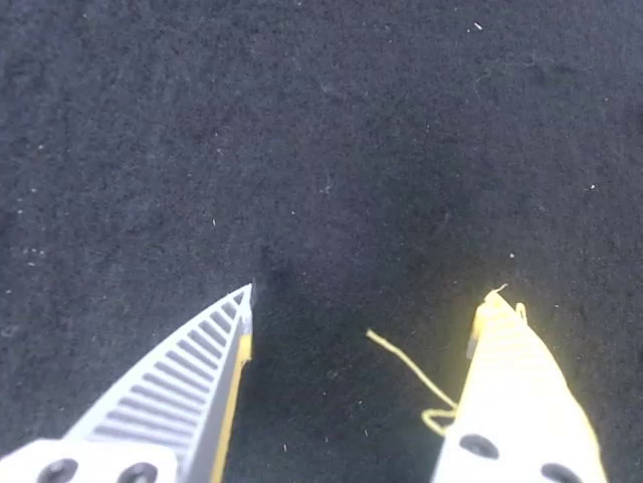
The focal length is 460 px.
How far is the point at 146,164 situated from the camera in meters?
0.15

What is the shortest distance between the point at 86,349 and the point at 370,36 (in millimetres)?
152

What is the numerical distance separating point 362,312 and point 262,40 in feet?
0.35

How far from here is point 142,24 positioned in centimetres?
15.9

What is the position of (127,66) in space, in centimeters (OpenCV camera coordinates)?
(-6.1, -5.6, 15.4)

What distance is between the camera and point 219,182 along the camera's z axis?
6.14 inches

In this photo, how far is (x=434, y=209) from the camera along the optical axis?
0.18 meters

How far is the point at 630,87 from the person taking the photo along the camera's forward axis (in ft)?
0.71

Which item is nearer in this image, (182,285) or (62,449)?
(62,449)

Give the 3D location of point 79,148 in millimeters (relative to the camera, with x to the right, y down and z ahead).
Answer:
(-73, -27, 145)

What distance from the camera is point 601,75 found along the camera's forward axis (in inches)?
8.32

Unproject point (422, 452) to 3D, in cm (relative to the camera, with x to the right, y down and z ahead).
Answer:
(3.9, 7.5, 15.9)

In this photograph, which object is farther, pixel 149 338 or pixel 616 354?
pixel 616 354

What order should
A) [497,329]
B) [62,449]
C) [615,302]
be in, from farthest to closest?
[615,302], [497,329], [62,449]

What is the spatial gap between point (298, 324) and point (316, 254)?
25 millimetres

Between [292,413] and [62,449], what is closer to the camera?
[62,449]

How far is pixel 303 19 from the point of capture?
0.577 ft

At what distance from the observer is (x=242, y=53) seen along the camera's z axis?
166 mm

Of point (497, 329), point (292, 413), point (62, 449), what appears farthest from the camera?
point (292, 413)

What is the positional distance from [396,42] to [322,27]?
1.23 inches

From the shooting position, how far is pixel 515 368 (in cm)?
9.9

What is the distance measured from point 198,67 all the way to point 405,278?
0.11 metres

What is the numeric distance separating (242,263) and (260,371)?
0.04 metres
